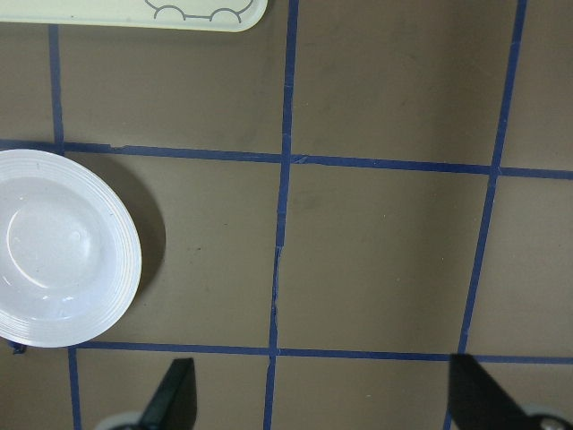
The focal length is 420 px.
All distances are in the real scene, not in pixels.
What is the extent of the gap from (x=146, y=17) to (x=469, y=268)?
45.3cm

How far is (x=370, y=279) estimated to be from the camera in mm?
498

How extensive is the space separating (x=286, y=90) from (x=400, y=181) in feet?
0.534

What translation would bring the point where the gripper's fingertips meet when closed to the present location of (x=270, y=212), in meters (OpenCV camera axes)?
(-0.032, -0.060, 0.315)

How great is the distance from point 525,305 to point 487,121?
234mm

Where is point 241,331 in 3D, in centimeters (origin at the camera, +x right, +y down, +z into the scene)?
(-5.8, 14.2, 51.0)

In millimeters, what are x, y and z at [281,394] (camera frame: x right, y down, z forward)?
(-9, 230, 533)

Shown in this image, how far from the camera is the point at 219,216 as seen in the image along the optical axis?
475 millimetres

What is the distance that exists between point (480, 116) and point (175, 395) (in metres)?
0.443

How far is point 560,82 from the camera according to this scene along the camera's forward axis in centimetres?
44.9

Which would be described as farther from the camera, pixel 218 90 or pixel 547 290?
pixel 547 290

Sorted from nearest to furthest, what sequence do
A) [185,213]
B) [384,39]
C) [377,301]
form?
[384,39] < [185,213] < [377,301]

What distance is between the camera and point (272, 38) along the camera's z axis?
1.414ft

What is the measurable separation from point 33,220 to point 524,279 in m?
0.576

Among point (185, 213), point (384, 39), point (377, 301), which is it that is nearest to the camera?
point (384, 39)

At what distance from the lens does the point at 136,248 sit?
44.9 cm

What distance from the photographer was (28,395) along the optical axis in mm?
524

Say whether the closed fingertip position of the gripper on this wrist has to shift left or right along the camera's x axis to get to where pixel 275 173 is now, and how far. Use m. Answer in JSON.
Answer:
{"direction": "left", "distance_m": 0.026}

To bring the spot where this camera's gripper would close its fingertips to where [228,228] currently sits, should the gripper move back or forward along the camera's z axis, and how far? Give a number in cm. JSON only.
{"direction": "forward", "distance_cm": 31.8}

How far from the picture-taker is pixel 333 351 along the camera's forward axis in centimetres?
52.0

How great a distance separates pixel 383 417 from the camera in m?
0.545

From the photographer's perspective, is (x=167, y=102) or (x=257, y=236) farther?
(x=257, y=236)

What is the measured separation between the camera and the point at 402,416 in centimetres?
54.6

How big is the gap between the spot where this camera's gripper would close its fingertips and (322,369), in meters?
0.392

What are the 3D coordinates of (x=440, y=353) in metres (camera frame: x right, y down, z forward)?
(0.192, 0.174, 0.525)

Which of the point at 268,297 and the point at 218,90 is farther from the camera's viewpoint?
the point at 268,297

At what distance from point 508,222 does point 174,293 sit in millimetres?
402
